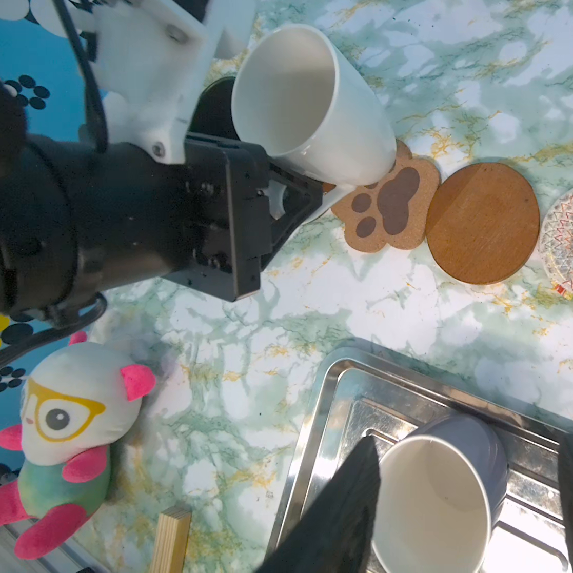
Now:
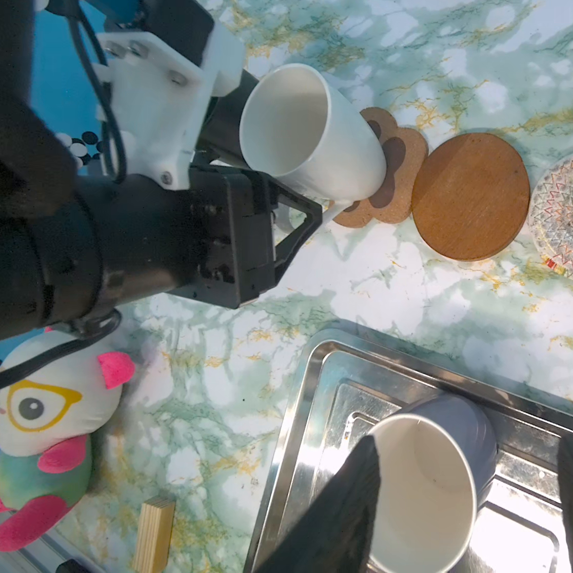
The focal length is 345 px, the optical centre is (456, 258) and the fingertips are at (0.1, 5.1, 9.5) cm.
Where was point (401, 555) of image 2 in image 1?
[414, 569]
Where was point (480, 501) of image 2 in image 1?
[493, 521]
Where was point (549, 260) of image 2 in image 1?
[559, 286]
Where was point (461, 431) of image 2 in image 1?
[474, 450]
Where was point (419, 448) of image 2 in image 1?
[431, 466]
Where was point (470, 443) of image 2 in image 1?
[483, 463]
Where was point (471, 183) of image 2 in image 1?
[483, 210]
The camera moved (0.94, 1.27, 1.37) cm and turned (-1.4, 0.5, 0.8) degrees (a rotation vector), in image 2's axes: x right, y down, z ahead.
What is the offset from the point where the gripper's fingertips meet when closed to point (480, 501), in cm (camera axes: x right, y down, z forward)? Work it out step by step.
Match in image 1: (493, 521)
Lens distortion: small
Without the rotation = (493, 521) rotated by (1.4, -0.5, -0.8) degrees = (493, 507)
Shift in x = 493 - 480 = 13 px
Pixels from centre = 493 - 456 = 37 px
Depth = (focal length * move right - pixels from centre * move ahead) / shift = (345 * 0.94 - 37 * 1.37) / 13 = (324.3 - 50.69) / 13 = 273.61 / 13 = 21.0 cm
Right of the camera: about 1.4 cm
Down from the camera: about 13.9 cm
Offset = (right, down, depth) - fingertips = (1.4, 13.9, 21.0) - (0.1, 5.1, 9.5) = (1.3, 8.8, 11.5) cm
Is that point where the fingertips would close? no
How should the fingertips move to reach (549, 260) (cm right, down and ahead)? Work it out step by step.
Match in image 1: (559, 286)
Lens distortion: small, but non-square pixels can throw off triangulation
Depth: about 28.5 cm
Right of the camera = (x - centre x) * depth / focal length = (549 - 456) * 28.5 / 345 = 7.7 cm
Down from the camera = (y - centre y) * depth / focal length = (260 - 258) * 28.5 / 345 = 0.2 cm
Offset = (right, down, depth) - fingertips = (7.7, 0.2, 28.5) - (0.1, 5.1, 9.5) = (7.6, -4.9, 19.0) cm
Is that point where the fingertips would close? no
